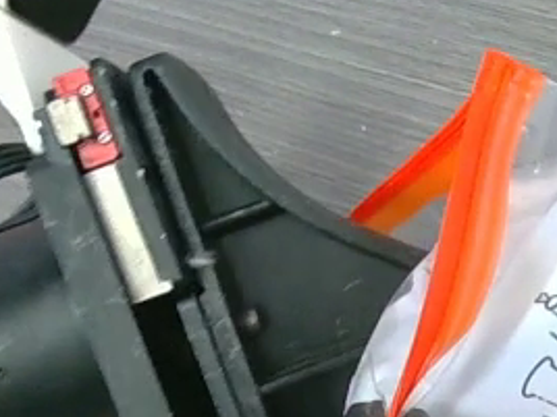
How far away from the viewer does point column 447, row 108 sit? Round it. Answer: 0.35 meters
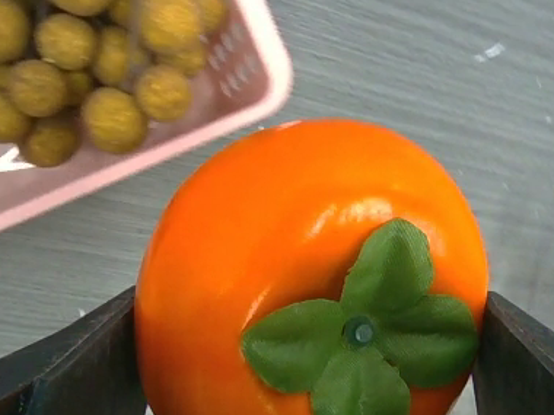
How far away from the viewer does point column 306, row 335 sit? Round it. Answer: 0.11 meters
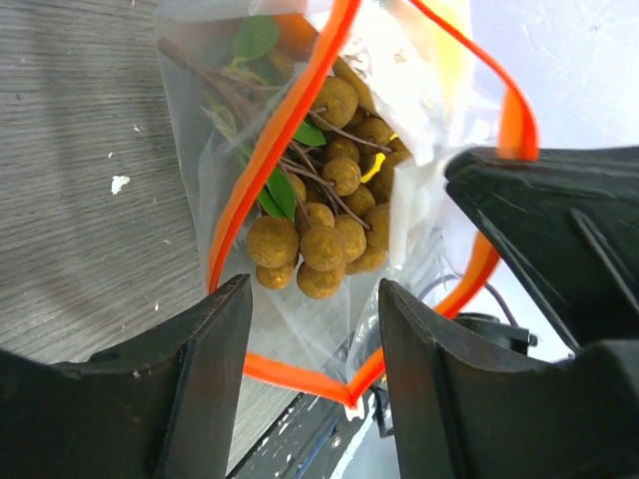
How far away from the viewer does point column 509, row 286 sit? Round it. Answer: 0.65 meters
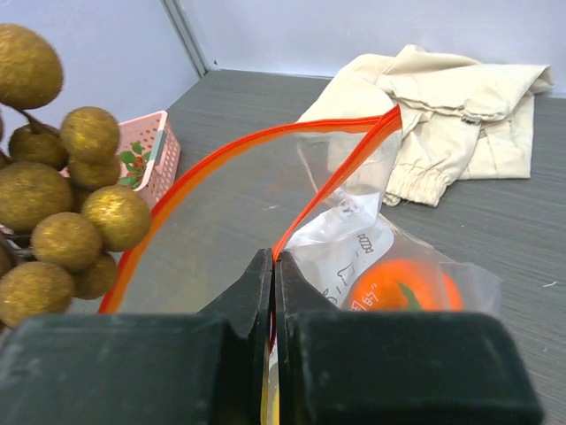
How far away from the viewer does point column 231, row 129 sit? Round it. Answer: 0.68 meters
